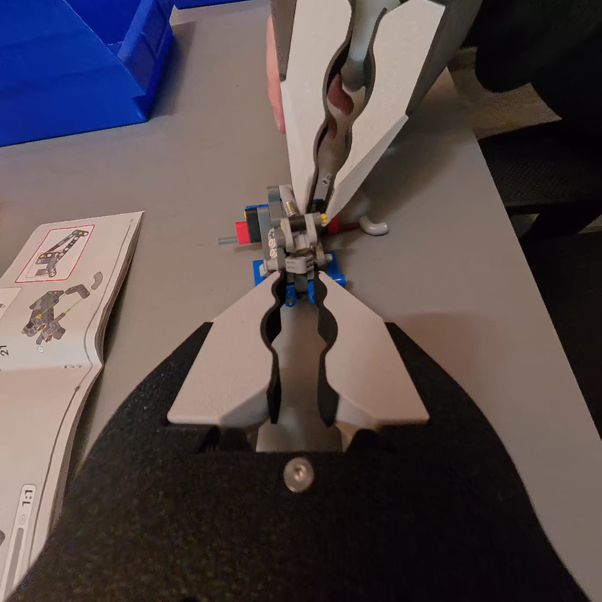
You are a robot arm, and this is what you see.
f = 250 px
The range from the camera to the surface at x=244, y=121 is 10.1 inches.
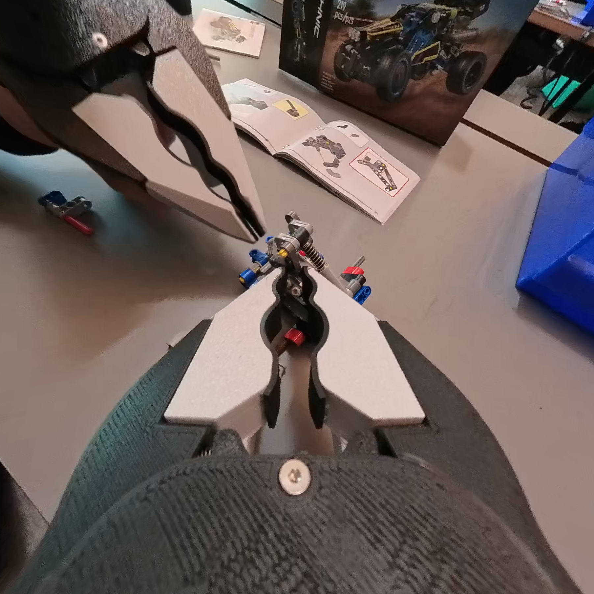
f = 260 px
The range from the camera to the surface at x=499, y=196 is 12.3 inches.
